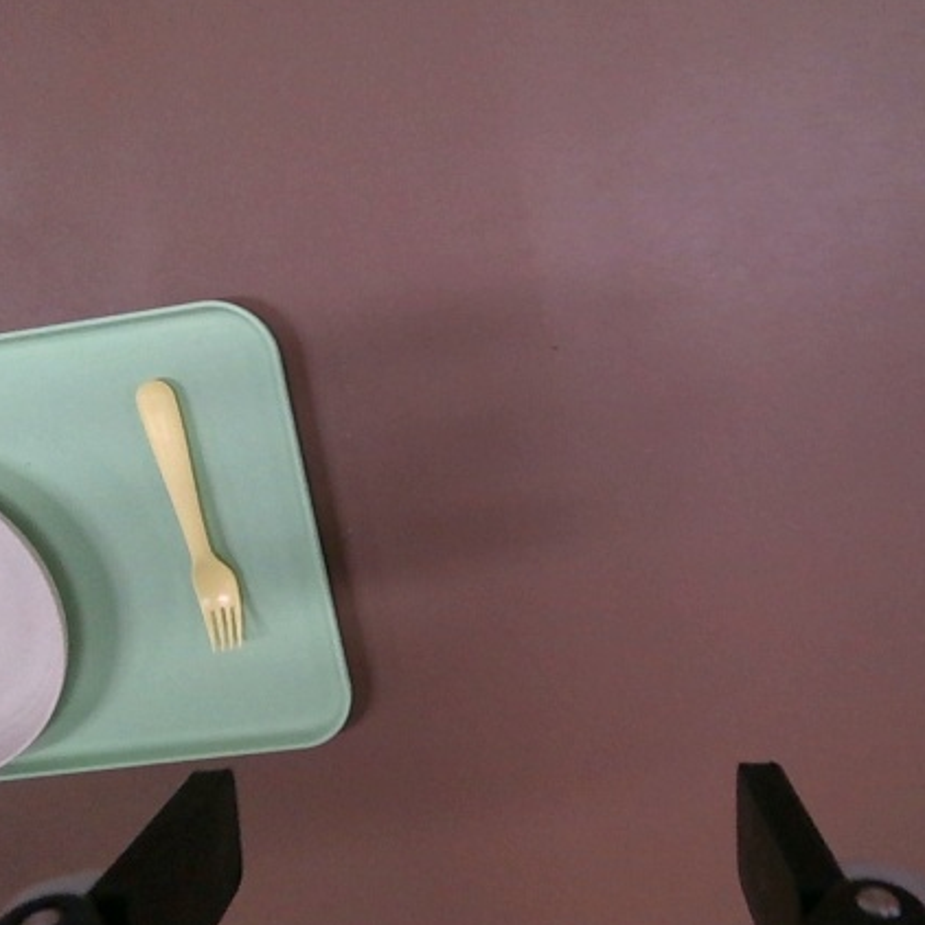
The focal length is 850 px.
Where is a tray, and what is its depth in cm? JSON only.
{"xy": [25, 419], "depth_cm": 47.5}
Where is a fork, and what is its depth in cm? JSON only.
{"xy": [215, 584], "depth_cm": 49.0}
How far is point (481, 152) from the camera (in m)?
0.435
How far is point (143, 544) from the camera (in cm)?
49.0
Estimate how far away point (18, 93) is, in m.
0.439
